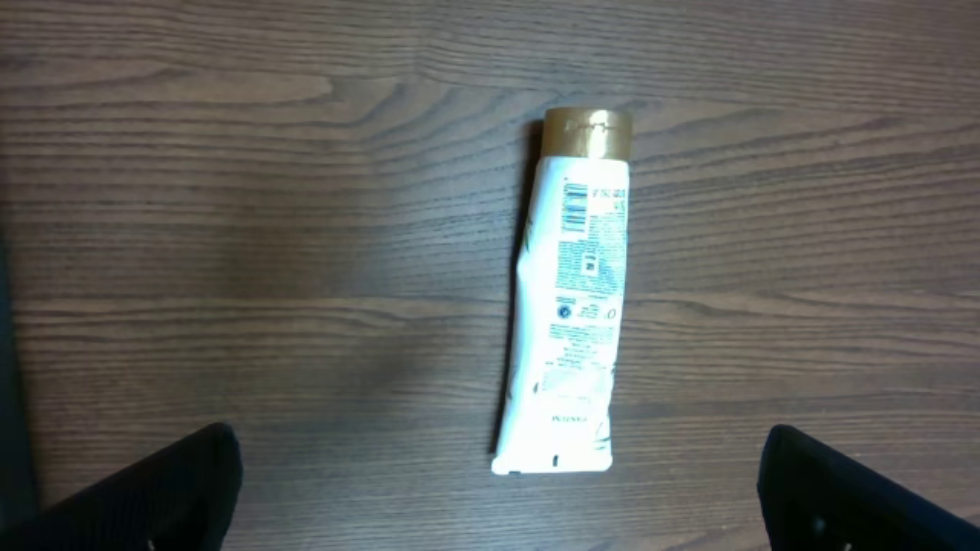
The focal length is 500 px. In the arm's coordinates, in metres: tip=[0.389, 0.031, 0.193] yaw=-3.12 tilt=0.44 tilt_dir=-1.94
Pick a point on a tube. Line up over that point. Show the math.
Tube: pixel (553, 441)
Where the gripper would land: (431, 316)
Error right in the picture: about 0.068 m
Error up in the picture: about -0.070 m
Picture right, in the arm's axes = (cos(yaw), sin(yaw)) = (cos(-3.12), sin(-3.12)) = (-1.000, -0.022)
Picture up, in the arm's axes = (-sin(yaw), cos(yaw)) = (0.022, -1.000)
Move = error right * picture right + error up * picture up = 0.068 * (-1.000, -0.022) + (-0.070) * (0.022, -1.000) = (-0.070, 0.069) m
Goal = tip + move = (0.389, 0.031) + (-0.070, 0.069) = (0.319, 0.100) m
Distance to move = sqrt((-0.070)^2 + 0.069^2) = 0.098 m
Lined up before moving (within 0.02 m)? 0.098 >= 0.02, so no
